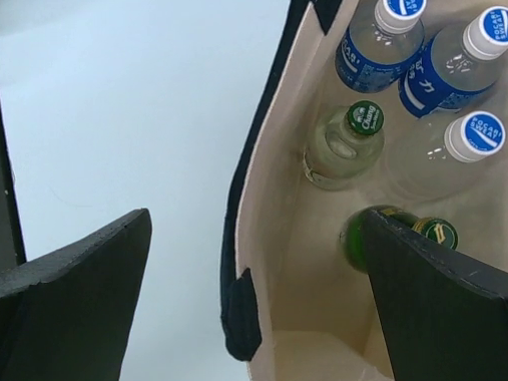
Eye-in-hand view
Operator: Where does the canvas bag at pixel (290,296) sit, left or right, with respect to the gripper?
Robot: Right.
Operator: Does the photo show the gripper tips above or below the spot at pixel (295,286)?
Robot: Above.
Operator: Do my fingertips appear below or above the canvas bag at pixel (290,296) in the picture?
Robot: Above.
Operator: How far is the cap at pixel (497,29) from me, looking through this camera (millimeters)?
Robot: 262 mm.
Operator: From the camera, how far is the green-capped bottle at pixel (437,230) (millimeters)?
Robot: 254 mm.
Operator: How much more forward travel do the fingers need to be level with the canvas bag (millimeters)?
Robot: 81 mm.
